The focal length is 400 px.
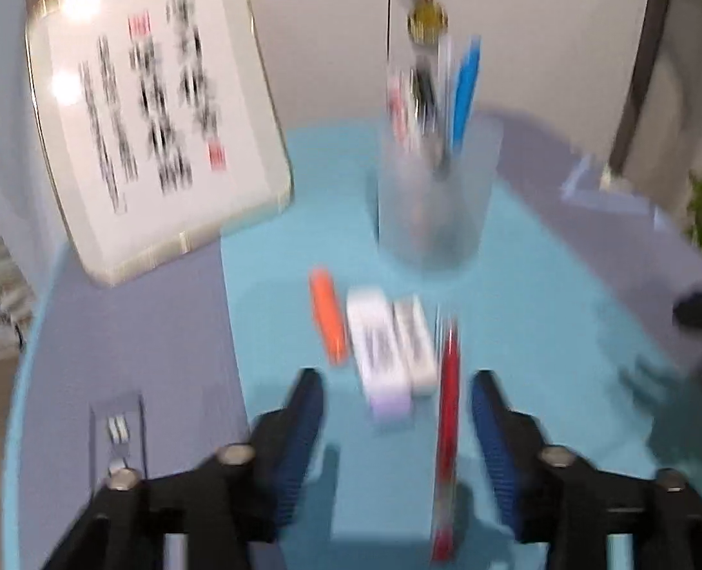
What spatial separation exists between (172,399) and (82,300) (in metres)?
0.135

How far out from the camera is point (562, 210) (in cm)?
31.2

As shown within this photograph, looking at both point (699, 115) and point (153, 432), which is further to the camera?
point (699, 115)

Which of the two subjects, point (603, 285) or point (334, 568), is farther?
point (603, 285)

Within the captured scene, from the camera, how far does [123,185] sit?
26.0 centimetres

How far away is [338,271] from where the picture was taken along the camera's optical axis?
0.271 m

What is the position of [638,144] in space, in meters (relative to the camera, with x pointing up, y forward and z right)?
(0.339, 0.710, 0.671)

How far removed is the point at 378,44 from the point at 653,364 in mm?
566

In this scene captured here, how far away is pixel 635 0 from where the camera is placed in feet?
1.531

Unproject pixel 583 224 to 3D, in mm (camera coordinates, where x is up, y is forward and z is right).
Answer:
(53, 298, 201)

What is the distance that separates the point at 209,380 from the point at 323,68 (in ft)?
1.688

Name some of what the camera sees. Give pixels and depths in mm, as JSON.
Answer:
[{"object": "orange marker", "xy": [330, 321], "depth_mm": 225}, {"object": "red pen", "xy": [446, 440], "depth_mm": 176}]

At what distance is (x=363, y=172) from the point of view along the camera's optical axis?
0.367 m

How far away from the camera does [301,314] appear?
246 mm

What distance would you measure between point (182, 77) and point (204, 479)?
29.3 centimetres

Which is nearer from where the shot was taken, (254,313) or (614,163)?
(254,313)

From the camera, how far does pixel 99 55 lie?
0.725 ft

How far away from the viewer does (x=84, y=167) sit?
0.242 metres
